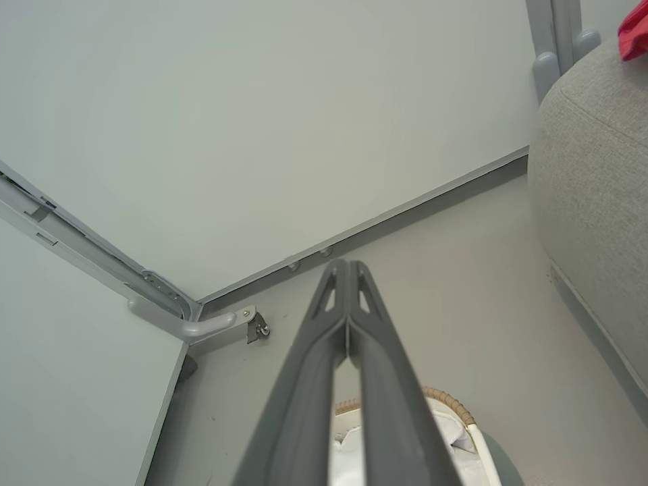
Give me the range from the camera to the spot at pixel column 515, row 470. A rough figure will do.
approximately 37 cm
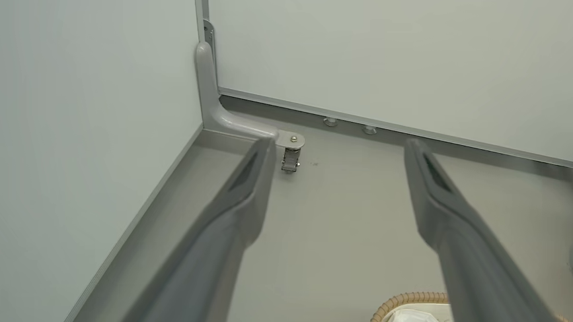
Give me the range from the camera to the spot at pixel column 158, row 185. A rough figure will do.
approximately 52 cm
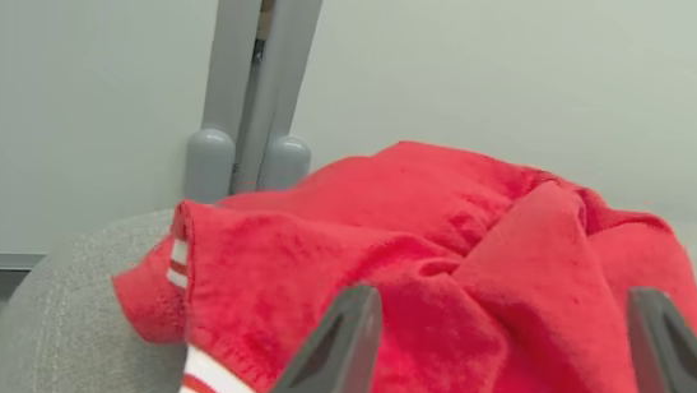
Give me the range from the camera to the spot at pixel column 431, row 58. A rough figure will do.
approximately 58 cm
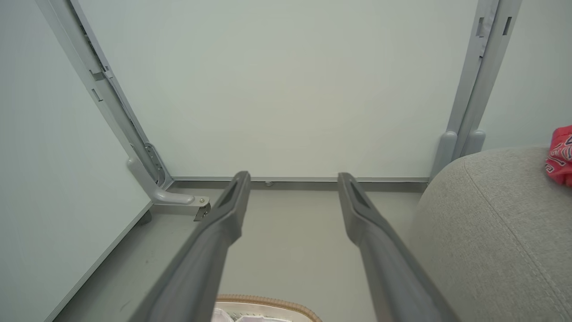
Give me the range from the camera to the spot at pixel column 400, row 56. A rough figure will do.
approximately 47 cm
